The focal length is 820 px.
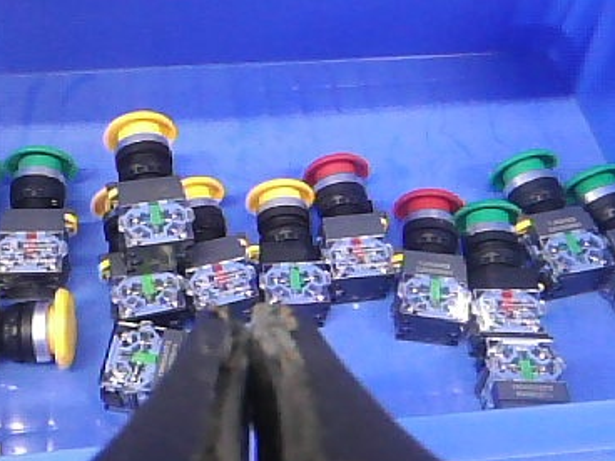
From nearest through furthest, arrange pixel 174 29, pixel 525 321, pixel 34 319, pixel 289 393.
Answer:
pixel 289 393 → pixel 34 319 → pixel 525 321 → pixel 174 29

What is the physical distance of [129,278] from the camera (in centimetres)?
40.3

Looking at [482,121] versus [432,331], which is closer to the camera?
[432,331]

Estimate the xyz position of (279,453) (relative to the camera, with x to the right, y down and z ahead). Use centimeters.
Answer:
(-0.3, 2.5, 9.6)

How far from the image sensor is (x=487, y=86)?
1.773 feet

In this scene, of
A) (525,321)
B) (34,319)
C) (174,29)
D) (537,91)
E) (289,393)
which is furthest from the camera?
(537,91)

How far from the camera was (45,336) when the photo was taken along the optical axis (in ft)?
1.242

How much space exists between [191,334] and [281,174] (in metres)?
0.370

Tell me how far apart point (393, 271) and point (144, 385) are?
0.138 metres

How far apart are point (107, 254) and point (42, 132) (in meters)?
0.116

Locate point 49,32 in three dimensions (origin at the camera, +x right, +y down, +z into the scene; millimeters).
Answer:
(-155, -119, 478)

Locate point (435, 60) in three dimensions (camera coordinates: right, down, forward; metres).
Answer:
(0.085, -0.113, 0.549)

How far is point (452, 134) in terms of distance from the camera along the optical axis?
515mm

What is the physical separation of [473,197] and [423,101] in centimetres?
8.0

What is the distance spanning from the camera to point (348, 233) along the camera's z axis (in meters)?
0.434

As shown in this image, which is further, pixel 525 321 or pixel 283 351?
pixel 525 321

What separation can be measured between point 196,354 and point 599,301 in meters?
0.385

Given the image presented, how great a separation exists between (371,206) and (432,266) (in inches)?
1.94

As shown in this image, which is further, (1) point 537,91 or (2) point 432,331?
(1) point 537,91

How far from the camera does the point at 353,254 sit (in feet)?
1.402

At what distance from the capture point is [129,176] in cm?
40.6

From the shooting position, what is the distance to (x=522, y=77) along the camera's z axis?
1.798ft

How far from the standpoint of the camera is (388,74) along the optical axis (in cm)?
53.8
